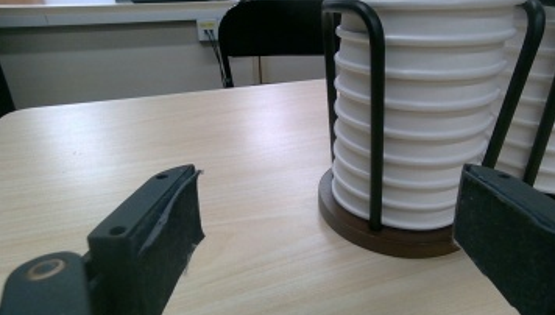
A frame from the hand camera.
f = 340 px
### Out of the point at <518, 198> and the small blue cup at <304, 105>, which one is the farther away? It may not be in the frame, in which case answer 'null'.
null

### How far is the holder at <376, 116> from me, looking through this camera in millimetres? Number only. It may not be in the frame, in which case answer 'null'.
159

